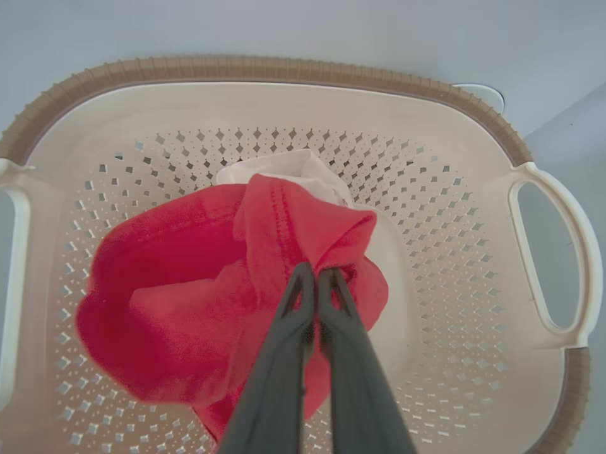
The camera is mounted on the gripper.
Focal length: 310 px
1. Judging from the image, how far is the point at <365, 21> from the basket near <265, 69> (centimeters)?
Around 5.3 centimeters, point to point.
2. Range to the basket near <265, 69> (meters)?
0.153 meters from the camera.
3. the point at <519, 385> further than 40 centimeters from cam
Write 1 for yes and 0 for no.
0
